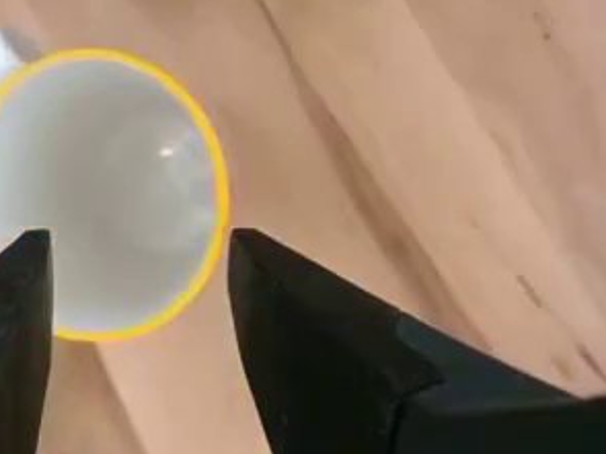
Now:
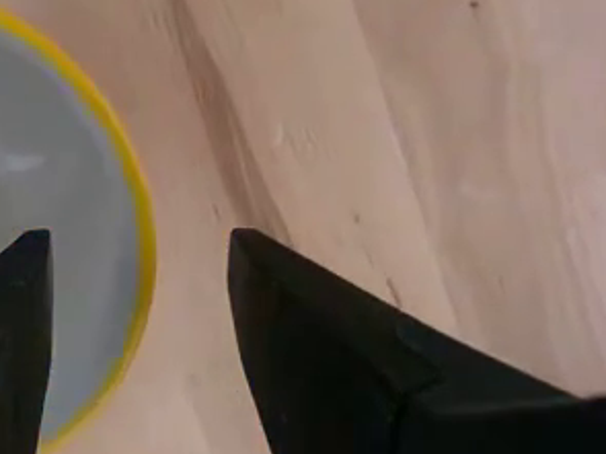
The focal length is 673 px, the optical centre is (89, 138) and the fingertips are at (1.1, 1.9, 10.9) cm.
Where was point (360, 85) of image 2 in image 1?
[456, 115]
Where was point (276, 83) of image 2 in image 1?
[384, 124]
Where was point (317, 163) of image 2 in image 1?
[428, 181]
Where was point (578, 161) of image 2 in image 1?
out of view
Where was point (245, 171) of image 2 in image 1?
[372, 197]
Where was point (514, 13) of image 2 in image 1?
[585, 38]
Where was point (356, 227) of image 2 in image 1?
[476, 231]
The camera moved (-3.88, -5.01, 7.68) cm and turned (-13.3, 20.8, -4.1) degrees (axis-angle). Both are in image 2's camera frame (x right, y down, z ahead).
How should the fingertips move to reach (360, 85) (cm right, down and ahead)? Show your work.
In image 1: (456, 115)
Lens distortion: small
Corrected for the turn = (456, 115) rotated by (13.3, -20.8, 4.1) degrees = (193, -19)
Parallax in x = 193 − 360 = -167 px
Pixels from centre = 193 − 89 = 104 px
Depth = (focal length × move right − pixels from centre × move ahead) / parallax = (673 × (-3.88) − 104 × 7.68) / (-167) = (-2611.24 − 798.72) / (-167) = -3409.96 / (-167) = 20.4 cm
Right of the camera = (x − centre x) × depth / focal length = (360 − 89) × 20.4 / 673 = 8.2 cm
Down from the camera = (y − centre y) × depth / focal length = (85 − 138) × 20.4 / 673 = -1.6 cm
From the fingertips = (right, down, depth) − fingertips = (8.2, -1.6, 20.4) − (1.1, 1.9, 10.9) = (7.1, -3.5, 9.5) cm
Would closing now pinch that exact spot? no
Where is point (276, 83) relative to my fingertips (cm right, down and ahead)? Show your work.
In image 1: (384, 124)
Lens distortion: small
Corrected for the turn = (384, 124) rotated by (13.3, -20.8, 4.1) degrees = (132, -18)
Parallax in x = 132 − 276 = -144 px
Pixels from centre = 132 − 89 = 43 px
Depth = (focal length × move right − pixels from centre × move ahead) / parallax = (673 × (-3.88) − 43 × 7.68) / (-144) = (-2611.24 − 330.24) / (-144) = -2941.48 / (-144) = 20.4 cm
Right of the camera = (x − centre x) × depth / focal length = (276 − 89) × 20.4 / 673 = 5.7 cm
Down from the camera = (y − centre y) × depth / focal length = (83 − 138) × 20.4 / 673 = -1.7 cm
From the fingertips = (right, down, depth) − fingertips = (5.7, -1.7, 20.4) − (1.1, 1.9, 10.9) = (4.6, -3.6, 9.5) cm
Would closing now pinch that exact spot? no
